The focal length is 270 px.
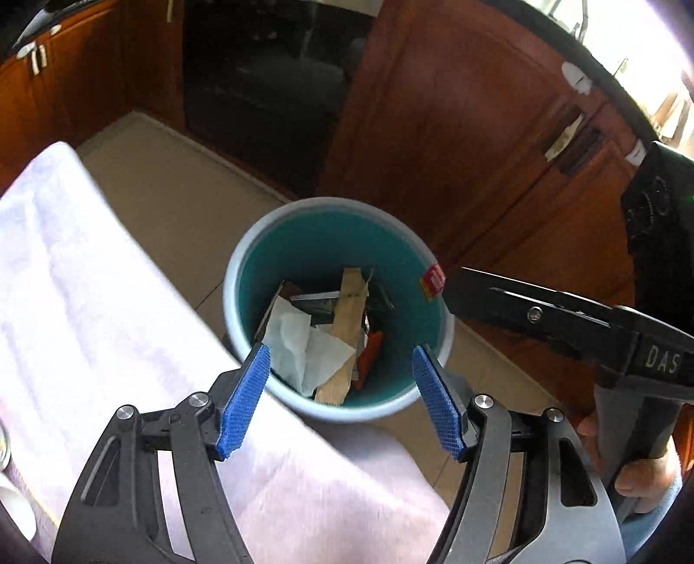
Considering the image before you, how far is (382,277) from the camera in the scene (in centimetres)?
37.9

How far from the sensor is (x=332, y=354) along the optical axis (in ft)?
1.020

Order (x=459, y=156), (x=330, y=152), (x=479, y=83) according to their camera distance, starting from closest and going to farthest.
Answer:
1. (x=479, y=83)
2. (x=459, y=156)
3. (x=330, y=152)

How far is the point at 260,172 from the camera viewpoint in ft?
2.448

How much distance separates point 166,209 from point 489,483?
34.64 inches

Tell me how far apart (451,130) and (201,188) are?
72.4 cm

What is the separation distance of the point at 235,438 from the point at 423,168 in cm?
52.5

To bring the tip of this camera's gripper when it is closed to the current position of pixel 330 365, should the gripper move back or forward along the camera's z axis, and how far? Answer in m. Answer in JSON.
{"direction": "forward", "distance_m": 0.173}

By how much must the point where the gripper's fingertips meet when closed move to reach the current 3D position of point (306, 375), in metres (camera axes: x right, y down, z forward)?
(-0.039, 0.076, 0.172)

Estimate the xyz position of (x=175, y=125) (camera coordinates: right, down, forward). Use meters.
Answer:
(-0.654, -0.624, 0.782)

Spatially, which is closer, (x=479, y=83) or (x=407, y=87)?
(x=479, y=83)

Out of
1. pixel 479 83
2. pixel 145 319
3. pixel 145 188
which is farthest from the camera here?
pixel 145 188

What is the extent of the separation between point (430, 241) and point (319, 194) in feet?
1.028

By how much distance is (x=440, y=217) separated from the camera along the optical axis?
1.746ft

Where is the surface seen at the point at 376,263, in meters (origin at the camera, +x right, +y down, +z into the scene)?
(0.050, -0.025, 0.366)

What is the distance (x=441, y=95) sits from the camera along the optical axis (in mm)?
344

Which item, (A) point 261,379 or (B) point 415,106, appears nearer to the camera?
(A) point 261,379

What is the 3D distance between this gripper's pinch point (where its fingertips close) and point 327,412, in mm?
92

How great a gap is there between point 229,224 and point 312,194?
0.249 metres

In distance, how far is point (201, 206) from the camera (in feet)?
2.308

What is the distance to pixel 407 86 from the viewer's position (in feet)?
1.189

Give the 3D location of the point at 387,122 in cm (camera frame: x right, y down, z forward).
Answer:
(9.0, -30.3, 44.0)

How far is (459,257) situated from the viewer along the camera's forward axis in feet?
1.903

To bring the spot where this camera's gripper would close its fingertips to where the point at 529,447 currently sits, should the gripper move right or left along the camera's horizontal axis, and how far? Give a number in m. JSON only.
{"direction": "right", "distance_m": 0.057}

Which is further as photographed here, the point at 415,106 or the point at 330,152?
the point at 330,152

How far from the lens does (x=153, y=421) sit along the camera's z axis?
58 mm
